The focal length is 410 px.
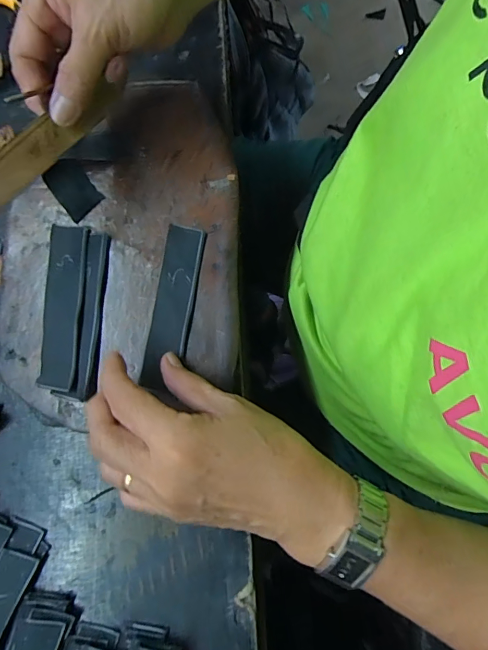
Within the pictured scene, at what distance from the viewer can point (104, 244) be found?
0.300 meters

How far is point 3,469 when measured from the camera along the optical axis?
28.6 cm

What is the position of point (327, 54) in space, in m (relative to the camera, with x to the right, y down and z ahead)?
(0.247, -0.803, 1.214)

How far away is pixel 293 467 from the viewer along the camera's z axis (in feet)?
0.696

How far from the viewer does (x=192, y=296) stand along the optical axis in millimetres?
286

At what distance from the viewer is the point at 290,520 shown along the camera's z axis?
0.705ft

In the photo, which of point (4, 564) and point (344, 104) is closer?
point (4, 564)

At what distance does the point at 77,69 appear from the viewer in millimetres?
237

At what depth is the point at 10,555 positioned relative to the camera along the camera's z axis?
267mm

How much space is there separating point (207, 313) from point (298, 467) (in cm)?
12.2

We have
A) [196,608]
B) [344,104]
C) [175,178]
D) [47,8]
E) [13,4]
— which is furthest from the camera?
[344,104]

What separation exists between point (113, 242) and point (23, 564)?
8.83 inches

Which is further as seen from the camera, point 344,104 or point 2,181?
point 344,104

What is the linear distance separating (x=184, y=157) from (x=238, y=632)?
32.8 cm

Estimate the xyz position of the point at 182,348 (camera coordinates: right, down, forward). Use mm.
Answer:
(-42, 16, 277)

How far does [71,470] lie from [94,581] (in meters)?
0.072

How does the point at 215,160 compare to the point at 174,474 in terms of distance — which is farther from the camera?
the point at 215,160

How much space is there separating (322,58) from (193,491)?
1362 mm

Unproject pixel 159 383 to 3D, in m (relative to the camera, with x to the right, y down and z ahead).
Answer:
(-0.056, 0.039, 0.271)

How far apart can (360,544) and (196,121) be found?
1.011 feet

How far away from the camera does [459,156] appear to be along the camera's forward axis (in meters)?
0.174

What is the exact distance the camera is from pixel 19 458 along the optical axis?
11.34 inches

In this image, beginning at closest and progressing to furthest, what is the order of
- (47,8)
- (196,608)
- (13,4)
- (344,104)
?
(47,8) < (196,608) < (13,4) < (344,104)
